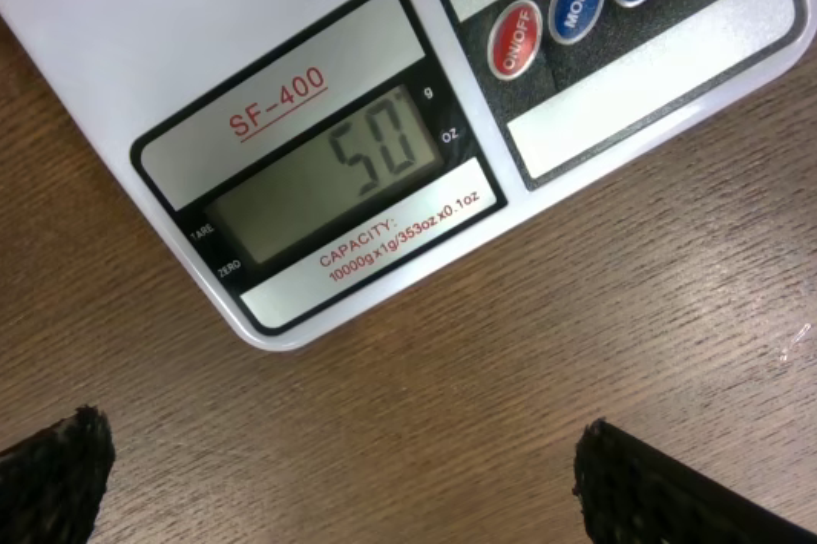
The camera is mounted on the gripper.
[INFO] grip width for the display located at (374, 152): 18 mm
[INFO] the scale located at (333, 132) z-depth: 109 mm
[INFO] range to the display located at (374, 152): 112 mm
